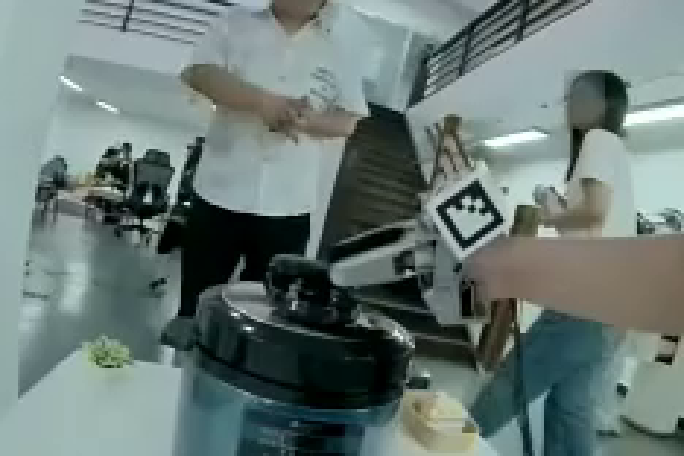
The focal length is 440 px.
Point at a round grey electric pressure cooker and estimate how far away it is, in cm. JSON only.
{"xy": [293, 384], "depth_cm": 38.0}
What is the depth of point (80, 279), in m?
2.949
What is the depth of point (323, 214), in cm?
274.9
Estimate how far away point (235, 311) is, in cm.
40.8
